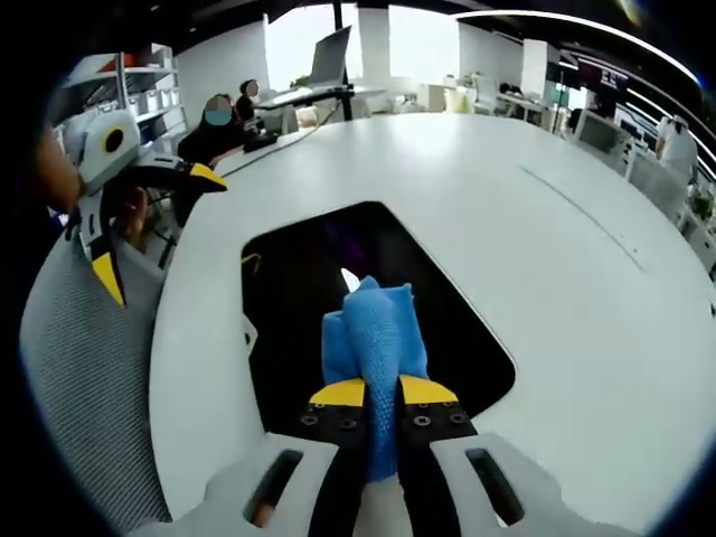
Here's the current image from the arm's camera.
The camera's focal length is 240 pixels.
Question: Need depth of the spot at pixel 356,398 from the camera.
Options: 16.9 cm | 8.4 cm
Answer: 8.4 cm

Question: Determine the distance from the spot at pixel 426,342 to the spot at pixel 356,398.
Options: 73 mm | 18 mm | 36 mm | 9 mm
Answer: 73 mm

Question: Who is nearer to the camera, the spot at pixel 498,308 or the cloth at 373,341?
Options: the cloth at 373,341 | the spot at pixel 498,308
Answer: the cloth at 373,341

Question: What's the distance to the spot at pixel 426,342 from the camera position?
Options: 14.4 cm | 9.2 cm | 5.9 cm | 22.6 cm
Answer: 14.4 cm

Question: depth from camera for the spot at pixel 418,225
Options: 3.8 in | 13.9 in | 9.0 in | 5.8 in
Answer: 9.0 in

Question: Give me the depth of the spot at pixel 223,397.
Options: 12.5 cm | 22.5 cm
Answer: 12.5 cm

